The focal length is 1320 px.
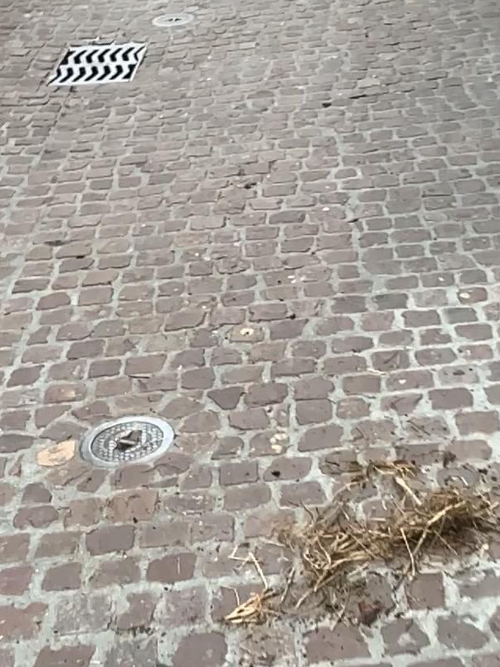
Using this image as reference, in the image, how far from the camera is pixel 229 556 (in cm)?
250

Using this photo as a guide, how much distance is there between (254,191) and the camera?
13.6ft

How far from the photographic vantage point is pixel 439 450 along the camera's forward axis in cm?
274

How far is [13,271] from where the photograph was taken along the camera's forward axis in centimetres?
379

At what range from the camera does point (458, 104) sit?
4.64m

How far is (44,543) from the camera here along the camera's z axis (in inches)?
103

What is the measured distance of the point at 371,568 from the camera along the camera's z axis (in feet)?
7.93

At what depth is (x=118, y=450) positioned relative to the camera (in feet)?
9.47

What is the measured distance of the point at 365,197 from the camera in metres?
4.01
